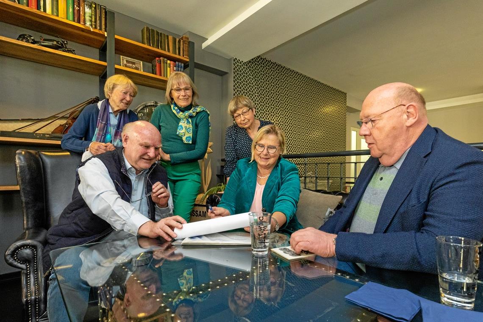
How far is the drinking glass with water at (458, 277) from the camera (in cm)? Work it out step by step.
Edge pixels: (459, 236), (451, 306)
True size ≈ 14.7 cm
Apparent size = sqrt((459 - 451)^2 + (306 - 236)^2) = 70 px
Focal length ≈ 260 px
Distance from the camera = focal length * true size / apparent size = 260 * 14.7 / 70 = 54.6 cm
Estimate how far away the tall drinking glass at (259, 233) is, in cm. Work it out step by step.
Edge pixels: (259, 211), (261, 255)
True size ≈ 15.8 cm
Apparent size = sqrt((261 - 259)^2 + (255 - 211)^2) = 44 px
Distance from the camera = focal length * true size / apparent size = 260 * 15.8 / 44 = 93.4 cm
